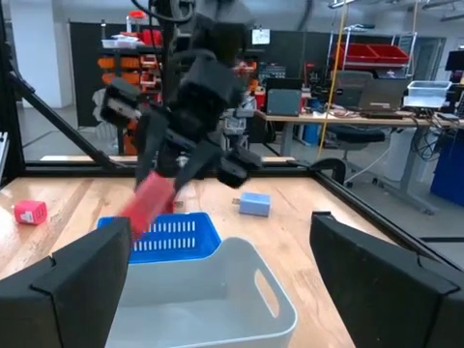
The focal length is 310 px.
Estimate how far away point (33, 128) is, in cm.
412.4
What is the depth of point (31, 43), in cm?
469.4
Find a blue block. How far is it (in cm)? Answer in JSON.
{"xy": [253, 201], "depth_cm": 56.2}
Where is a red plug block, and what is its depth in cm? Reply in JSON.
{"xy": [30, 209], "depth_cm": 50.1}
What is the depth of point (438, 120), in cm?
237.1
